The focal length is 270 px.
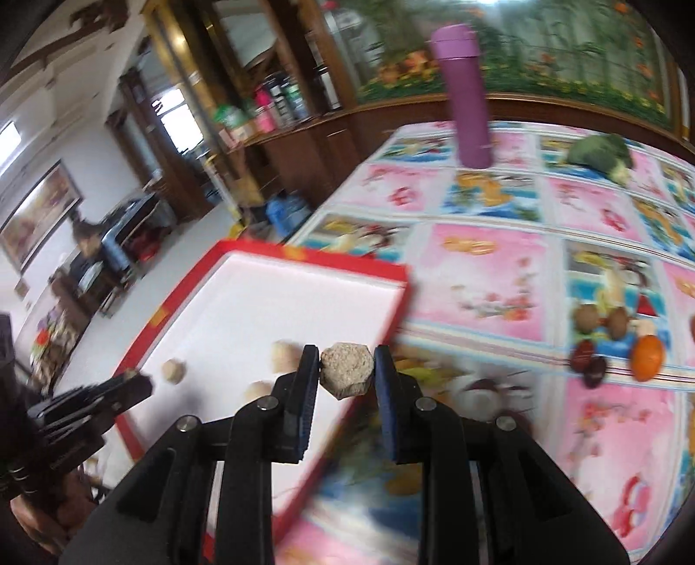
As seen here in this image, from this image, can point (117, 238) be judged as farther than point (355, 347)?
Yes

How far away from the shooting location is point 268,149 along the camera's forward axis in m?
1.502

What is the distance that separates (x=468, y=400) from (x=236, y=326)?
218 mm

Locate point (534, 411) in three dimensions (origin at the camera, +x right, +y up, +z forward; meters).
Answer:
(0.122, -0.079, 0.125)

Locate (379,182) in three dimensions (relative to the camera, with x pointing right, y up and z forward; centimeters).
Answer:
(5.4, 16.0, 38.5)

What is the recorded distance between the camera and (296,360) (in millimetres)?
189

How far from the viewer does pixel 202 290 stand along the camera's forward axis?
1.035 ft

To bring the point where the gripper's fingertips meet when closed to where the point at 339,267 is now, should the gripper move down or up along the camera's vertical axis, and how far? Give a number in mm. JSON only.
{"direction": "up", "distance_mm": 55}

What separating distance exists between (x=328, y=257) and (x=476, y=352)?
15.5 cm

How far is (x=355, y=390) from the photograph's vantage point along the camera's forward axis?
114 millimetres

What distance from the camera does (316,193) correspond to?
1.612 meters

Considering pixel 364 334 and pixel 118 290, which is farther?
pixel 118 290

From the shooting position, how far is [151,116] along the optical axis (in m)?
2.242

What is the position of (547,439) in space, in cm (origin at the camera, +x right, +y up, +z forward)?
(12.6, -9.4, 10.8)

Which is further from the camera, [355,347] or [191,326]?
[191,326]

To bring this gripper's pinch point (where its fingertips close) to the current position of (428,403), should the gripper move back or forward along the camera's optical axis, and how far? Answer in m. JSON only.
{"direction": "back", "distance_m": 0.051}

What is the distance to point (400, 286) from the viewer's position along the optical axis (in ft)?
0.731

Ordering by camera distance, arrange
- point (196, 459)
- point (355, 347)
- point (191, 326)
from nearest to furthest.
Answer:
point (196, 459)
point (355, 347)
point (191, 326)

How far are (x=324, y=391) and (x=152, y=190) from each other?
458.7 centimetres

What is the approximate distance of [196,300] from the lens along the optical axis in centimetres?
30.4

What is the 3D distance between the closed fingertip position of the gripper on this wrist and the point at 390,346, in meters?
0.079

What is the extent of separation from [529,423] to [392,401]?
11.8cm

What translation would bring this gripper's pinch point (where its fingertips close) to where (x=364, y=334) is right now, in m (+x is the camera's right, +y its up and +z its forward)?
(0.015, 0.000, 0.079)

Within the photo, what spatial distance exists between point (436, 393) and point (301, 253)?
18.4 cm

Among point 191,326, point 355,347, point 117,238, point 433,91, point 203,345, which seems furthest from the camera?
point 117,238

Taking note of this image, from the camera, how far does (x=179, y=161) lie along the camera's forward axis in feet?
9.262

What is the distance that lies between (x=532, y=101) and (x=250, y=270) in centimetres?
123.9
